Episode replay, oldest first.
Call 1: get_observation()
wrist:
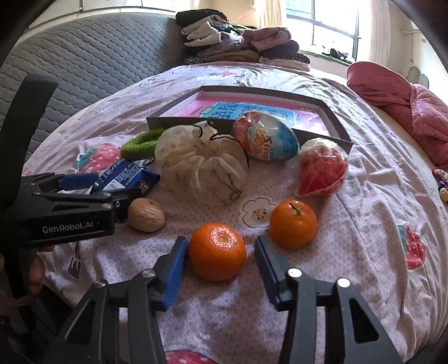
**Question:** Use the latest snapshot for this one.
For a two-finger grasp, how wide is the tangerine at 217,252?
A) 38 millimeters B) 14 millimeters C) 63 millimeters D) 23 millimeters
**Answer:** A

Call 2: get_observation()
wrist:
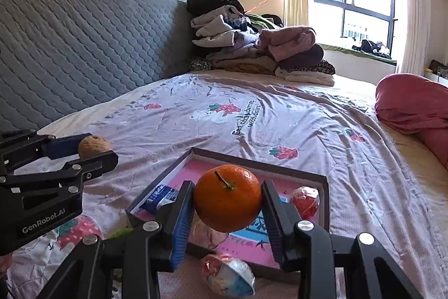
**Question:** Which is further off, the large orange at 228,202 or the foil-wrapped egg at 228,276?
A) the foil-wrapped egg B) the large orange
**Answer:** A

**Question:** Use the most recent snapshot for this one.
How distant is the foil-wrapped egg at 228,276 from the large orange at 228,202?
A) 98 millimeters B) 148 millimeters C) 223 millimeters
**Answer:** B

